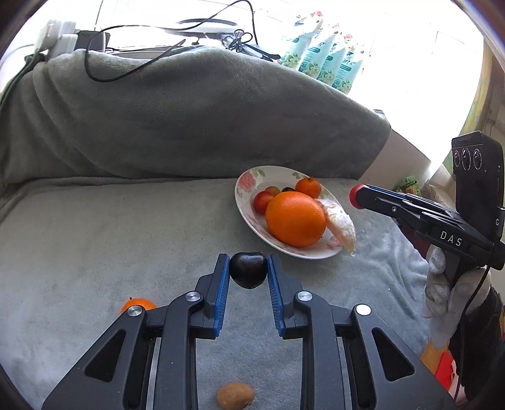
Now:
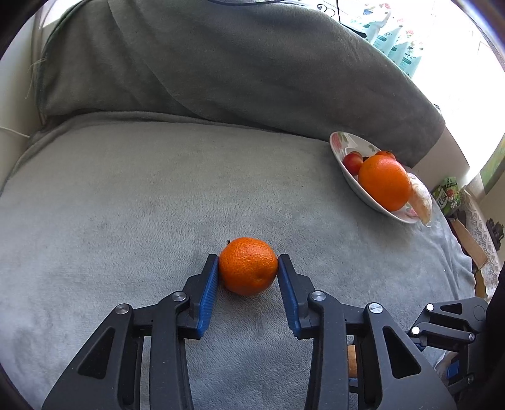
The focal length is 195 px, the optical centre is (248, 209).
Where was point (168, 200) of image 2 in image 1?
[92, 265]
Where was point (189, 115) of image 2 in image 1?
[113, 176]
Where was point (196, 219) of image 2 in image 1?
[111, 279]
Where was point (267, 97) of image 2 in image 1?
[172, 151]
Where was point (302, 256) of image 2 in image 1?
hidden
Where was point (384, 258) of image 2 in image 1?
hidden
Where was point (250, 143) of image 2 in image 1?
[161, 199]
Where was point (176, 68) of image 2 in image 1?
[91, 141]
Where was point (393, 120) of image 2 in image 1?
[322, 140]
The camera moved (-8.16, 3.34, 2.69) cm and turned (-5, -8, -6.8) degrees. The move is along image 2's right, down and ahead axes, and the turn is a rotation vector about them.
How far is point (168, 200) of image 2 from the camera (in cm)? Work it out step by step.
Match in image 1: (92, 265)
Lens distortion: too large to triangulate
Depth by eye ~ 14.8 cm
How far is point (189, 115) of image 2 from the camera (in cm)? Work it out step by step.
Match in image 1: (113, 176)
Lens distortion: too large to triangulate
Depth by eye ~ 22.9 cm
